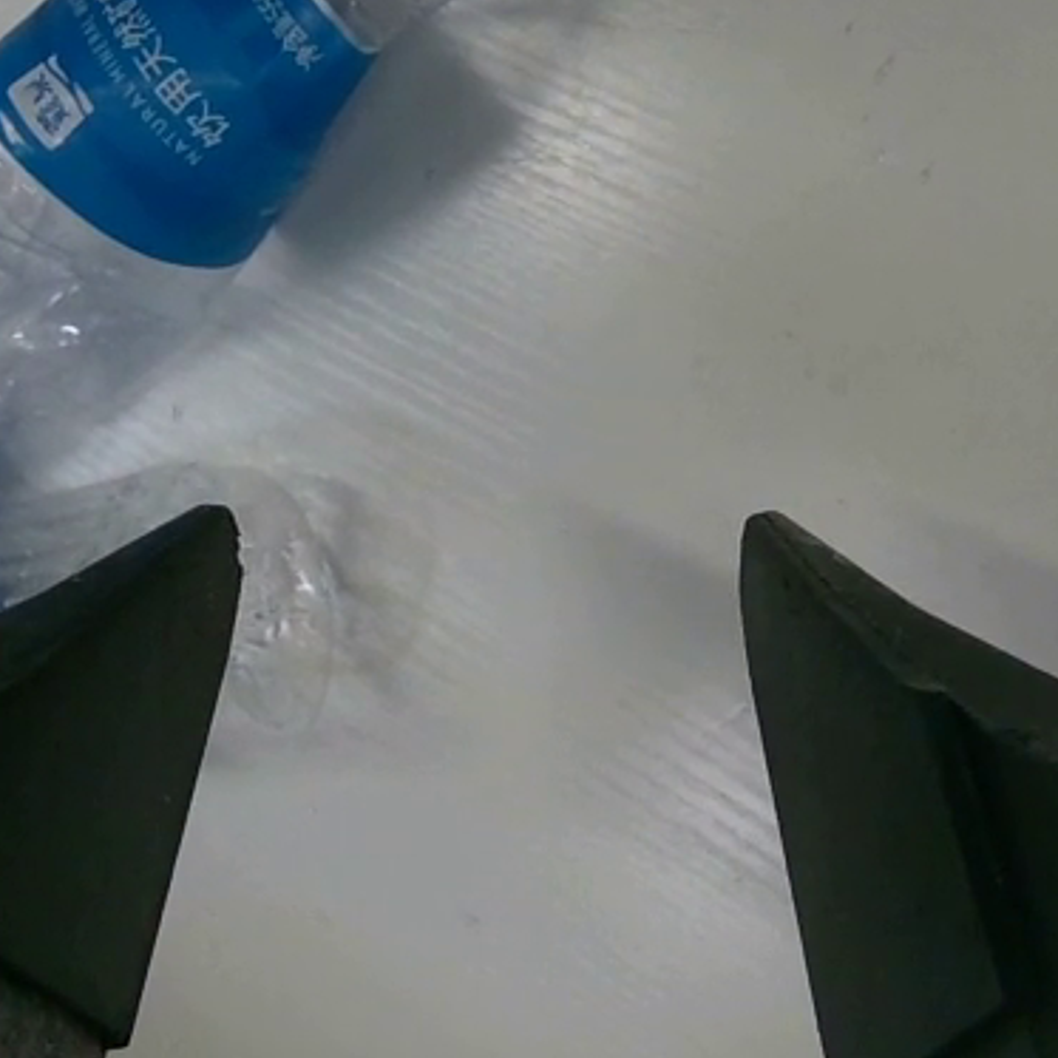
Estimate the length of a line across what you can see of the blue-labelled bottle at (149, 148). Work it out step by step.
Real span ≈ 6.0 cm
Edges: (22, 22), (250, 247)
Apparent span = sqrt((250 - 22)^2 + (247 - 22)^2) = 320 px
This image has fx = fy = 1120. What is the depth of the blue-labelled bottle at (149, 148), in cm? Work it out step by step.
Depth = focal length * real span / apparent span = 1120 * 6.0 / 320 = 21.0 cm
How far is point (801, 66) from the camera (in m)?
0.23
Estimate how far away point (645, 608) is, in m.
0.25
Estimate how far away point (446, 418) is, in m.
0.25
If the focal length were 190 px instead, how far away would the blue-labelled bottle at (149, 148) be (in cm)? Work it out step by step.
Depth = focal length * real span / apparent span = 190 * 6.0 / 320 = 3.6 cm
